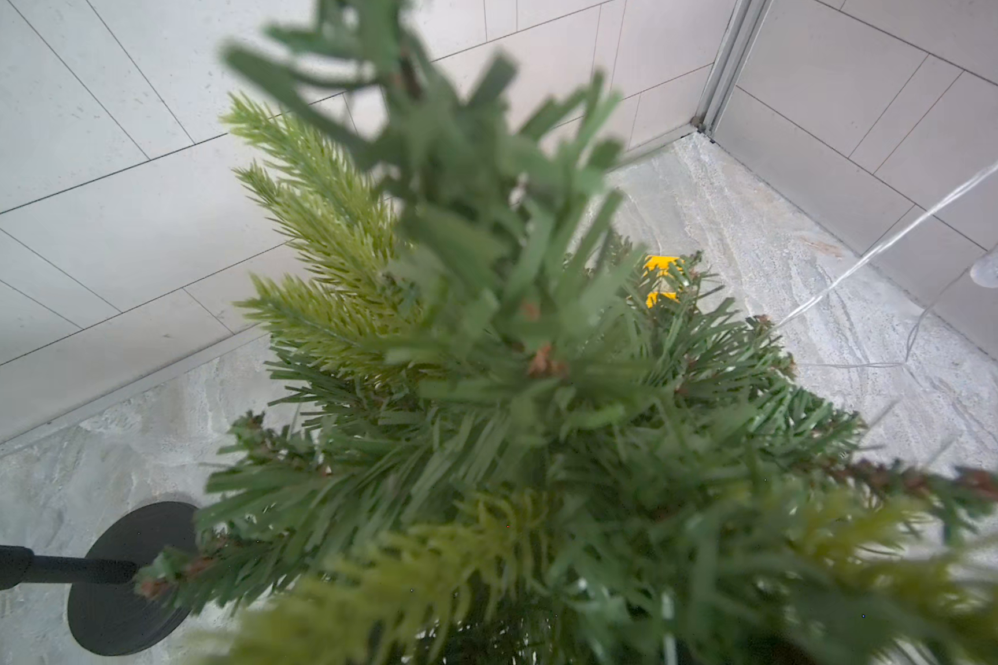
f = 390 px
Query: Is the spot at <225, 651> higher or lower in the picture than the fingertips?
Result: Lower
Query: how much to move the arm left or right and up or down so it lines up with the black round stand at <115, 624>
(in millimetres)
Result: Left 334 millimeters, down 258 millimeters
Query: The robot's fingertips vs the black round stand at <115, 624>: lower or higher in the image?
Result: Higher
